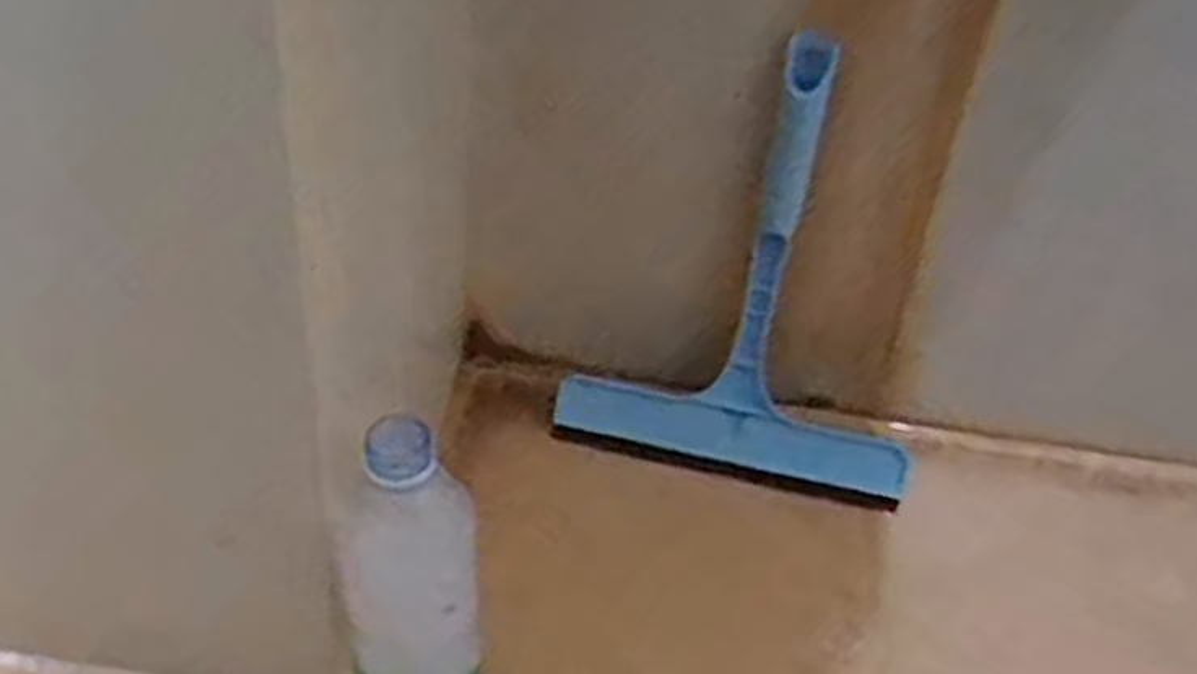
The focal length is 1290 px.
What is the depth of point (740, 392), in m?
0.778
